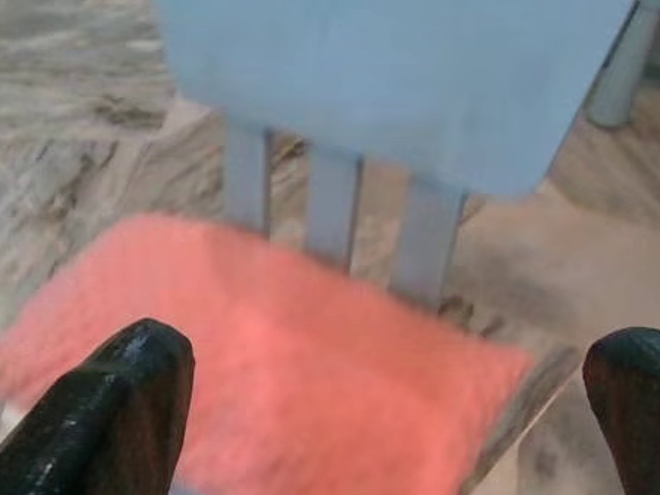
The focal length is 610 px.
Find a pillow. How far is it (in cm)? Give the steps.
Location: (267, 359)
Endpoints: (201, 494), (335, 272)
Size in pixels = sqrt((335 - 201)**2 + (494 - 272)**2) = 259 px
Actual size ~ 20.3 cm
Depth = focal length * actual size / size in pixels = 610 * 20.3 / 259 = 47.8 cm
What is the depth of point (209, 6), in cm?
46.1
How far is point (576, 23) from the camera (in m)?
0.355
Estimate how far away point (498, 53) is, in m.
0.384
